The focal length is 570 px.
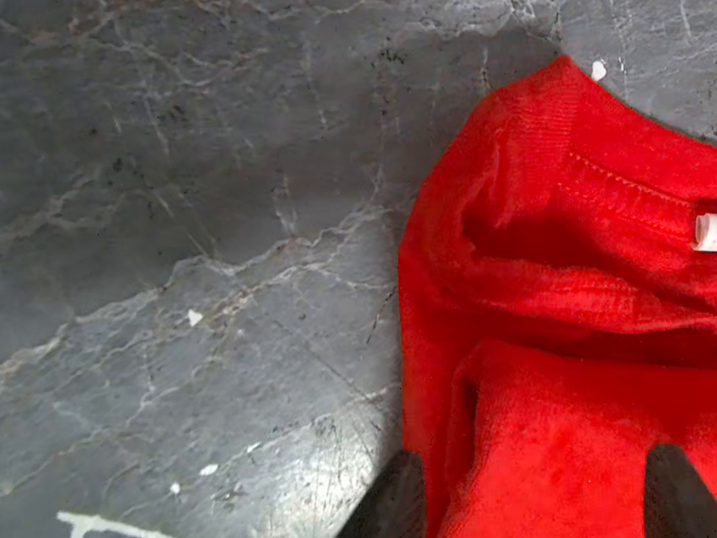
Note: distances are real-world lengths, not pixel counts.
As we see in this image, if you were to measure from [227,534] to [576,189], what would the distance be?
0.376ft

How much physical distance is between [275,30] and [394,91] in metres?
0.028

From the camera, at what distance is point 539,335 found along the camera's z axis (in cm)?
14.4

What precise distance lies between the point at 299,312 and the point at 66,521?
61 millimetres

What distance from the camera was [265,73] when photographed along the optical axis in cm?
13.2

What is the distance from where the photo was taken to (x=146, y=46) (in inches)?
5.11

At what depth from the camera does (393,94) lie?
5.32 inches

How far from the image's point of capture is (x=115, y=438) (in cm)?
15.2

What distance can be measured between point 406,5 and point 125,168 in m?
0.068

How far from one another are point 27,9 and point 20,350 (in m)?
0.064

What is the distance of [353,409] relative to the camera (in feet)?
0.512

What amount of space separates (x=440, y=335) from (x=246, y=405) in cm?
4.7

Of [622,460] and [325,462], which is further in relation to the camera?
[325,462]

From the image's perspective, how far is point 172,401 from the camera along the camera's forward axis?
151 mm

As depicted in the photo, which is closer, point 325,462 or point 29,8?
point 29,8

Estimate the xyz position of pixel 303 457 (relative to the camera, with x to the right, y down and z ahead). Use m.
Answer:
(-0.010, 0.042, 0.158)

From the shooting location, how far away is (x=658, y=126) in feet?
0.457

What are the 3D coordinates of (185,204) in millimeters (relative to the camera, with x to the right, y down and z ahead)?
(-35, -14, 139)

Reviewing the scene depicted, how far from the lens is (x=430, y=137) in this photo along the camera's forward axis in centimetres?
13.9

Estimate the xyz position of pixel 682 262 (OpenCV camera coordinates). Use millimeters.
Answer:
(93, 0, 148)
